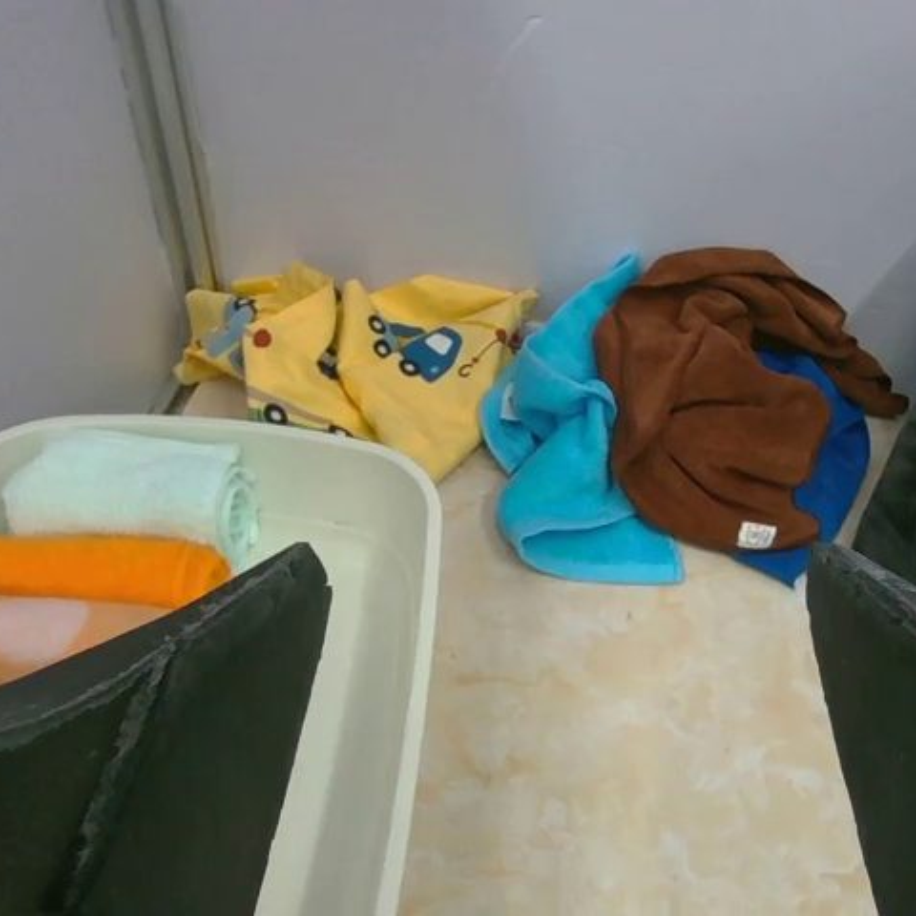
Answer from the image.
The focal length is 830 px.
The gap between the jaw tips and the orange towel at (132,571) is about 367 mm.
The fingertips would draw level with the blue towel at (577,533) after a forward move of 241 mm.
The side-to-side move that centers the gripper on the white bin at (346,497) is 137 mm left.
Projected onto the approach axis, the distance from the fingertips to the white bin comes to 233 mm.
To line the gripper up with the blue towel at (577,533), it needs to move 8 mm right.
